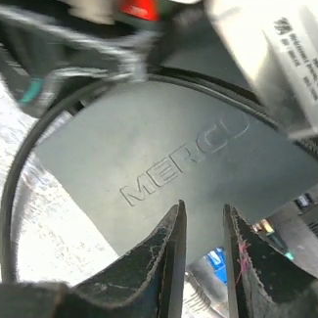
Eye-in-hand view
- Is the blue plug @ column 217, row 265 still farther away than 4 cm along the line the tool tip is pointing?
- nope
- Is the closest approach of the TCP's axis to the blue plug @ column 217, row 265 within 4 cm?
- nope
